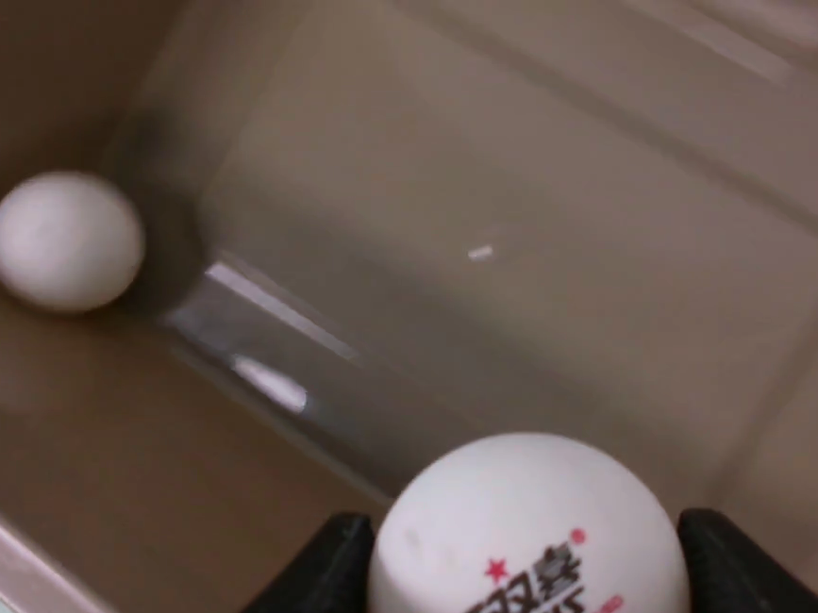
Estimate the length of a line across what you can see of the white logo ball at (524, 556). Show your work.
Real size ~ 3.7 cm
Edge pixels: (372, 556), (682, 556)
Apparent size = 682 - 372 = 310 px
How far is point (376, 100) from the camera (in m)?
0.252
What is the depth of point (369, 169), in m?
0.252
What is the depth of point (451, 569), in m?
0.093
